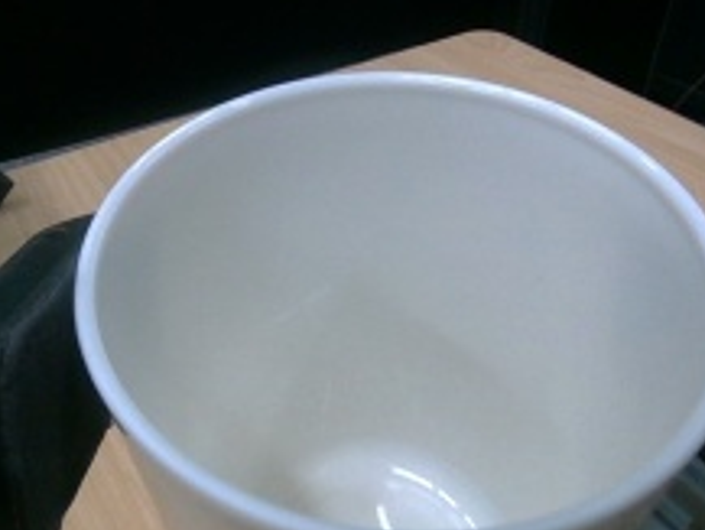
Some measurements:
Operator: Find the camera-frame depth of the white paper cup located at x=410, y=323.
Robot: 13.2 cm
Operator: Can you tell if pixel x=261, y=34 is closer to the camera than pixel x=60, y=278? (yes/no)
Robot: no
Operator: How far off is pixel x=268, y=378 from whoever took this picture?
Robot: 12.7 cm
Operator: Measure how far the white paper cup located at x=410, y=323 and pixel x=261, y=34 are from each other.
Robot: 103.0 cm
